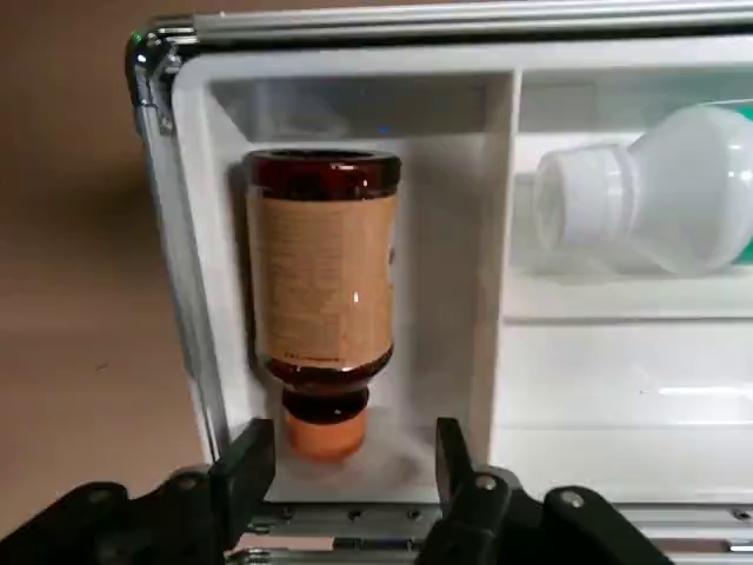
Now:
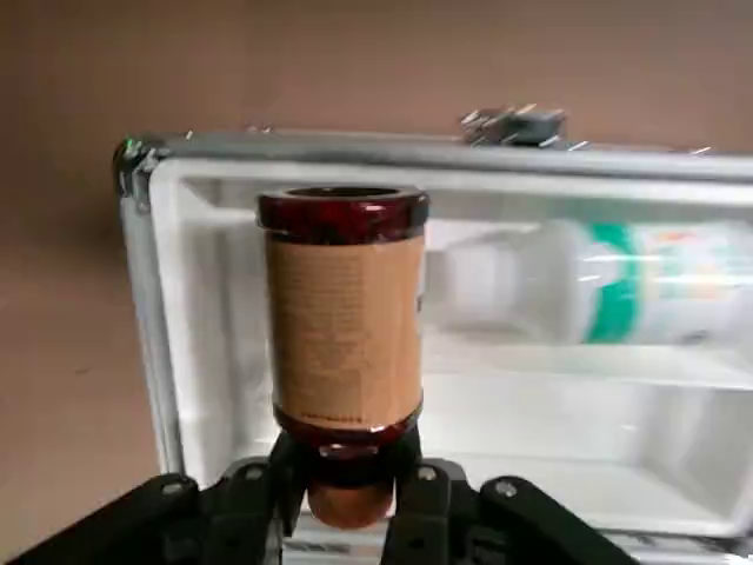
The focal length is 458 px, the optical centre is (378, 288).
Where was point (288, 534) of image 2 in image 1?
on the gripper
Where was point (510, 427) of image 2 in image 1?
[610, 391]
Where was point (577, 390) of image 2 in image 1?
[693, 340]
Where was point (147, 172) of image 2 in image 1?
[169, 76]
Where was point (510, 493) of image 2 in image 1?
on the gripper
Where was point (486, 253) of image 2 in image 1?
[606, 156]
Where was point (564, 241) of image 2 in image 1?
[713, 130]
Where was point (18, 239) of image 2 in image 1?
[27, 220]
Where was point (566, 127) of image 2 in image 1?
hidden
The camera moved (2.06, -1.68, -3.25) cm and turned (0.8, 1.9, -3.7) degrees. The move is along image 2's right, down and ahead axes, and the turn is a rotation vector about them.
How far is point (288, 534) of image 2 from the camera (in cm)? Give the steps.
In image 1: it moves with the camera, so can't triangulate
Depth by eye: about 12.0 cm
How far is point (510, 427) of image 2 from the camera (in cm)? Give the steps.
In image 1: (610, 391)
Lens distortion: small
Without the rotation = (610, 391) rotated by (-0.8, -1.9, 3.7) degrees = (585, 410)
Disparity in x = 585 - 510 = 75 px
Pixels from centre = 585 - 378 = 207 px
Depth = (focal length * move right - pixels from centre * move ahead) / disparity = (458 * 2.06 - 207 * (-3.25)) / 75 = (943.48 - (-672.75)) / 75 = 1616.23 / 75 = 21.5 cm
